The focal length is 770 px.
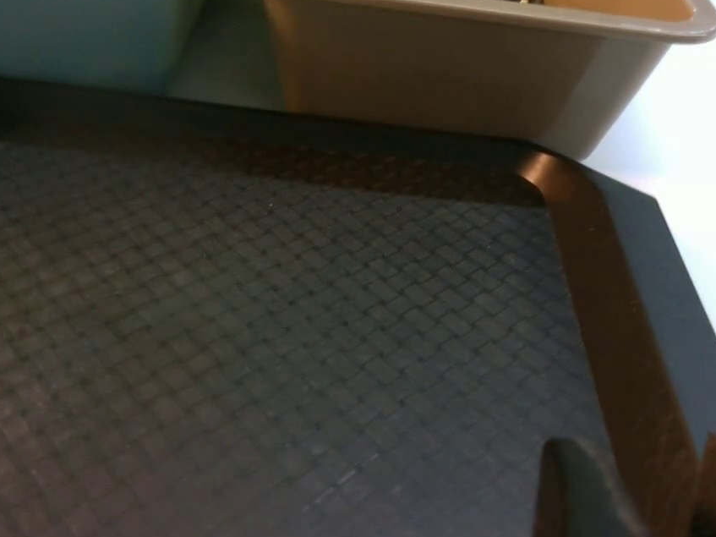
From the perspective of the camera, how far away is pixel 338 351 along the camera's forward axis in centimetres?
28.4

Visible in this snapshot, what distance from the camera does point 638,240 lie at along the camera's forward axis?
1.029 ft

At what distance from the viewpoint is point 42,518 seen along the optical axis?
0.730 feet

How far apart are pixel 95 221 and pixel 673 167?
309 millimetres

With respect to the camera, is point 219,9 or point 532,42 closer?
point 532,42

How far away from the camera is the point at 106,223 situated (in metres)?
0.326

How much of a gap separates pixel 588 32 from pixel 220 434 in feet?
0.759

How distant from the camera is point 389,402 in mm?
267

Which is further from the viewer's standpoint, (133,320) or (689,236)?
(689,236)

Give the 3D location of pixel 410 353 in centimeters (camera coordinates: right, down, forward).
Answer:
(2.0, 3.2, 28.7)

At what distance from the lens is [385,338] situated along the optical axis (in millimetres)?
291

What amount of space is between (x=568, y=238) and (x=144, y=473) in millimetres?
209

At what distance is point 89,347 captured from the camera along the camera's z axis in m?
0.273

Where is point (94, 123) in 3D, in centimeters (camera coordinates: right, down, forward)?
(-12.9, -7.1, 38.3)

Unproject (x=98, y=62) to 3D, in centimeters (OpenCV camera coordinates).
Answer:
(-12.6, -10.0, 38.1)

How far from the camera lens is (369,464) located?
24.5 centimetres

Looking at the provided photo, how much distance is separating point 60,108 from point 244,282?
0.151 meters

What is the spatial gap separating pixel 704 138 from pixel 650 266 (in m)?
0.201

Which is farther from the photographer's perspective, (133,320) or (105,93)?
(105,93)

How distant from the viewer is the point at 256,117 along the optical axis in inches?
15.15

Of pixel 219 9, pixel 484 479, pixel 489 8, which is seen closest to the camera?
pixel 484 479

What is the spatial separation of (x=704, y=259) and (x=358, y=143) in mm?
179

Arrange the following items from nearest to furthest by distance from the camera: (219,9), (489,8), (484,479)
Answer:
(484,479), (489,8), (219,9)
